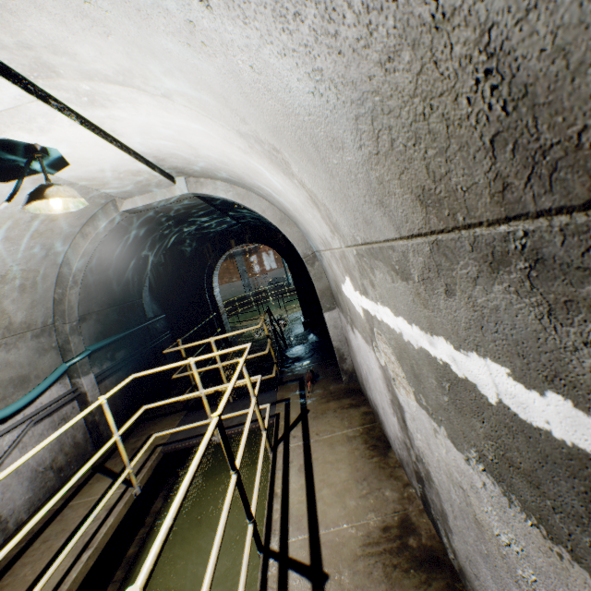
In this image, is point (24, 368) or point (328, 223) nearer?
point (328, 223)

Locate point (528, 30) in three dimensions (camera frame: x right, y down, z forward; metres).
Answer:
(0.28, -0.31, 0.35)

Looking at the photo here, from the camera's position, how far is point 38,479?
398 cm

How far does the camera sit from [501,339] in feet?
2.38

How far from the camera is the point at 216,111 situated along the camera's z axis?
1.82 metres

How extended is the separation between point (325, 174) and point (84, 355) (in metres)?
5.28

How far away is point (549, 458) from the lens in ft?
2.37

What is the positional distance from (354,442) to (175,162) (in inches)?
160

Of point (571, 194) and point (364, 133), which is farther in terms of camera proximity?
point (364, 133)

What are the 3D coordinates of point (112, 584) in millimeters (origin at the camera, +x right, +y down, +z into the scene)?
(-2045, 3230, 3297)

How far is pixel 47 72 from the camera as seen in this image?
1899 mm

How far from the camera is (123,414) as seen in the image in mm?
5922

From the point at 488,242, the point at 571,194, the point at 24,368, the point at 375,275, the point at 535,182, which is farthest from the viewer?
the point at 24,368

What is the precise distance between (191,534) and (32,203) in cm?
439

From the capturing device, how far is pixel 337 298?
163 inches

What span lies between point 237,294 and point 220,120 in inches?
962

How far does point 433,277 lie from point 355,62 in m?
0.60

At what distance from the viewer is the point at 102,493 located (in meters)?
3.81

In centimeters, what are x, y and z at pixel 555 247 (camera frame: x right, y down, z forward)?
(42, -8, 48)

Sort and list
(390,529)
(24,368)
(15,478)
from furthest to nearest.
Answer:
(24,368) > (15,478) > (390,529)

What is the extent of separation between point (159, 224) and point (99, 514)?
17.3 feet

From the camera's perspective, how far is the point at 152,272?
9.50m

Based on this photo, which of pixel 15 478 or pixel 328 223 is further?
pixel 15 478
